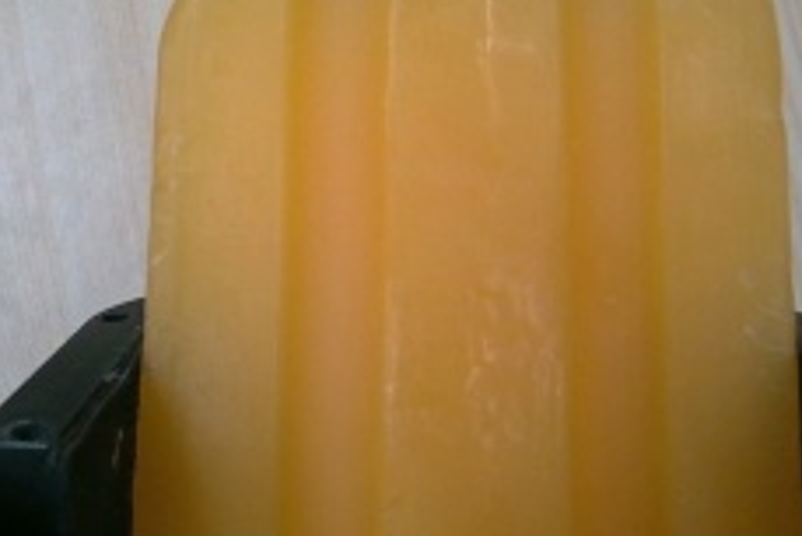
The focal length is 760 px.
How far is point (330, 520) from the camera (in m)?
0.074
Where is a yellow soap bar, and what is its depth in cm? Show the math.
Pixel: (467, 460)
Opposite edges: (148, 325), (789, 325)
Size in the image = 789 - 148 = 641 px
True size ~ 6.5 cm
Depth = focal length * true size / size in the image = 760 * 6.5 / 641 = 7.7 cm
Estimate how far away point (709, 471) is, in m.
0.075
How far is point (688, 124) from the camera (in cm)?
7.9
